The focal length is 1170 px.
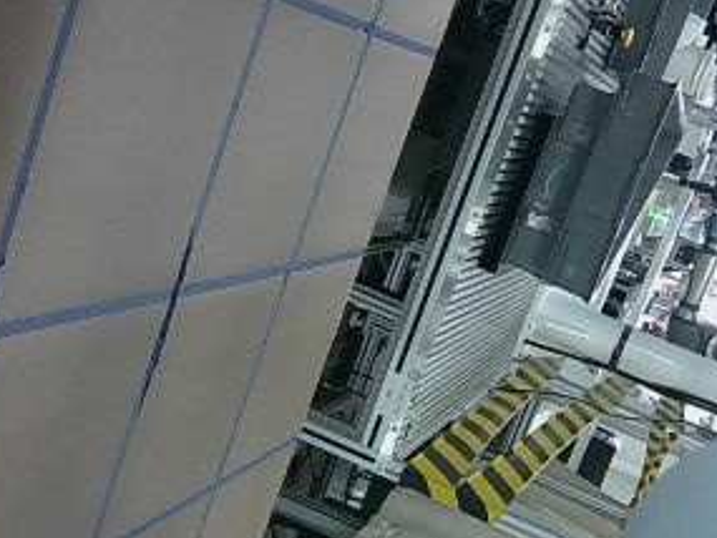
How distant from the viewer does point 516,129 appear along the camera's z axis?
196.8 centimetres

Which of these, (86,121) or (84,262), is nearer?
(86,121)

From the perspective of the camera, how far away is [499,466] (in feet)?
7.247

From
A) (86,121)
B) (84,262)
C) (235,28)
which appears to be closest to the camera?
(86,121)

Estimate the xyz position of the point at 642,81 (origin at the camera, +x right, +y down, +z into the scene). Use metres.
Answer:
(0.499, -0.332, 2.057)

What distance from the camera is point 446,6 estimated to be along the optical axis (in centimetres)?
129.8

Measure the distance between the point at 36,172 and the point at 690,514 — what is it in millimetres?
589

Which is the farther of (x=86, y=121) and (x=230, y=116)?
(x=230, y=116)

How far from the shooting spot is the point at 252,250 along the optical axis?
1.055 m

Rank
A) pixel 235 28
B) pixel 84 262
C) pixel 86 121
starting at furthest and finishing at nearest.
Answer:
pixel 235 28, pixel 84 262, pixel 86 121

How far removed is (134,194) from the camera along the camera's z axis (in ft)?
2.695

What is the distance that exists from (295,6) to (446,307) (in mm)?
1126

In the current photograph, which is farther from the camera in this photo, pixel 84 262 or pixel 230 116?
pixel 230 116

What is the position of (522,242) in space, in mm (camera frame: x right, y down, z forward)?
(296, -50, 2124)

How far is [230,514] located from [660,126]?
114.4 cm

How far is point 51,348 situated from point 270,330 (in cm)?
40.2

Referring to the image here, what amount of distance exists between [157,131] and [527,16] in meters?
1.148

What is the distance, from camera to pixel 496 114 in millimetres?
1873

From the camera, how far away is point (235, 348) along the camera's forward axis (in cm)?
111.1

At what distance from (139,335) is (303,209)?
0.275 metres

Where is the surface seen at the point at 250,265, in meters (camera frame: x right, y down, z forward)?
(-0.094, -0.002, 1.062)

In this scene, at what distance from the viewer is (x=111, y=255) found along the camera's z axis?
0.824 meters

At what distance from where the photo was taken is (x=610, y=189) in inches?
81.98
